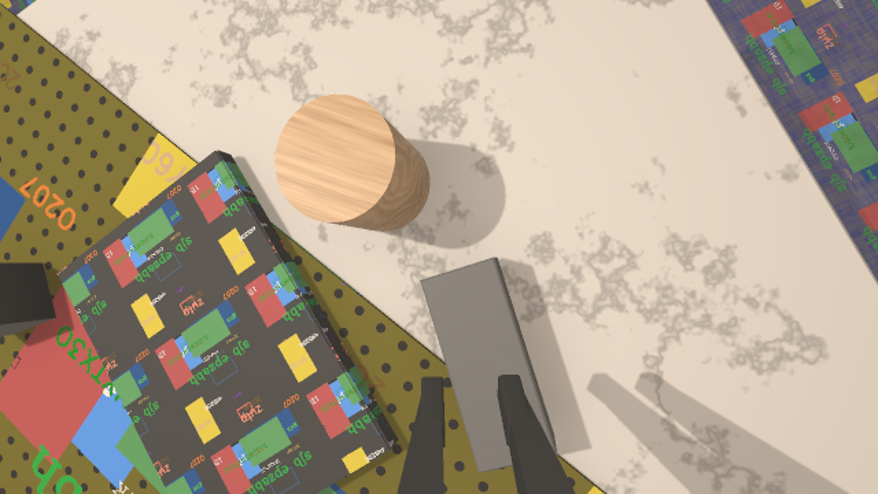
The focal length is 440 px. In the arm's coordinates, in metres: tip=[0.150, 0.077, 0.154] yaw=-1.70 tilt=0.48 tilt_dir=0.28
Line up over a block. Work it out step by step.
Block: at (482, 354)
Going straight down, the gripper lands at: (487, 346)
Offset right in the image: about -0.003 m
Offset up in the image: about -0.003 m
Image right, in the arm's axes = (cos(yaw), sin(yaw)) = (cos(-1.70), sin(-1.70)) = (-0.129, -0.992)
Image up, in the arm's axes = (-sin(yaw), cos(yaw)) = (0.992, -0.129)
Move = offset right * image right + offset up * image up = -0.003 * (-0.129, -0.992) + (-0.003) * (0.992, -0.129) = (-0.003, 0.003) m
Target = tip + move = (0.150, 0.077) + (-0.003, 0.003) = (0.147, 0.080) m
Distance to move = sqrt((-0.003)^2 + 0.003^2) = 0.004 m
Lined up before moving (within 0.02 m)? 0.004 < 0.02, so yes
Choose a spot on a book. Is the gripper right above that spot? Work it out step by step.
Book: at (222, 345)
Going straight down, the gripper lands at: (487, 346)
Offset right in the image: about -0.145 m
Offset up in the image: about -0.004 m
Image right, in the arm's axes = (cos(yaw), sin(yaw)) = (cos(-1.70), sin(-1.70)) = (-0.129, -0.992)
Image up, in the arm's axes = (-sin(yaw), cos(yaw)) = (0.992, -0.129)
Move = offset right * image right + offset up * image up = -0.145 * (-0.129, -0.992) + (-0.004) * (0.992, -0.129) = (0.015, 0.144) m
Target = tip + move = (0.150, 0.077) + (0.015, 0.144) = (0.165, 0.221) m
Distance to move = sqrt(0.015^2 + 0.144^2) = 0.145 m
Lined up (within 0.02 m)? 0.145 >= 0.02, so no
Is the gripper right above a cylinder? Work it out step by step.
Cylinder: at (350, 166)
Going straight down, the gripper lands at: (487, 346)
Offset right in the image: about -0.049 m
Offset up in the image: about 0.078 m
Image right, in the arm's axes = (cos(yaw), sin(yaw)) = (cos(-1.70), sin(-1.70)) = (-0.129, -0.992)
Image up, in the arm's axes = (-sin(yaw), cos(yaw)) = (0.992, -0.129)
Move = offset right * image right + offset up * image up = -0.049 * (-0.129, -0.992) + 0.078 * (0.992, -0.129) = (0.084, 0.039) m
Target = tip + move = (0.150, 0.077) + (0.084, 0.039) = (0.234, 0.116) m
Distance to move = sqrt(0.084^2 + 0.039^2) = 0.093 m
Lined up (within 0.02 m)? 0.093 >= 0.02, so no
